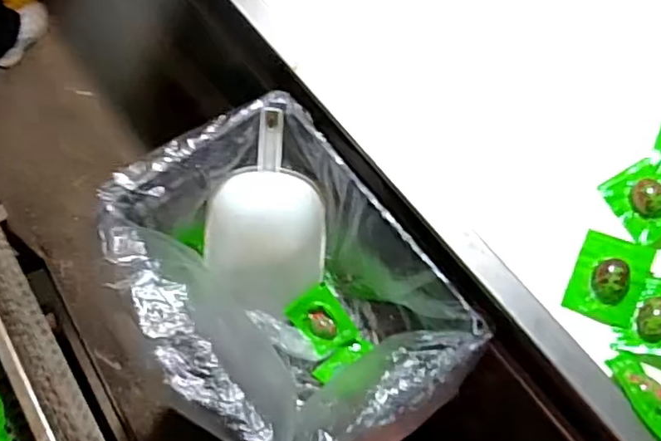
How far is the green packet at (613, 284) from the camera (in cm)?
68.6
